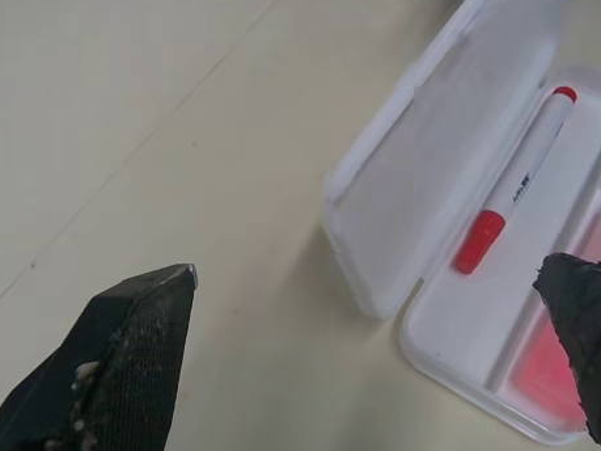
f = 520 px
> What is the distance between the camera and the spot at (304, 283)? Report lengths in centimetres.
Around 25.1 cm.
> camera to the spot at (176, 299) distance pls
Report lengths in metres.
Around 0.094 m.
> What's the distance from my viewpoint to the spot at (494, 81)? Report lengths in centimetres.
Around 25.4 cm.
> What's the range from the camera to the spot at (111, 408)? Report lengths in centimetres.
Around 6.6 cm.
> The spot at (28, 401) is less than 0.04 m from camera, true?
No.
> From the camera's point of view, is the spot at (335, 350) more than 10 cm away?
Yes.
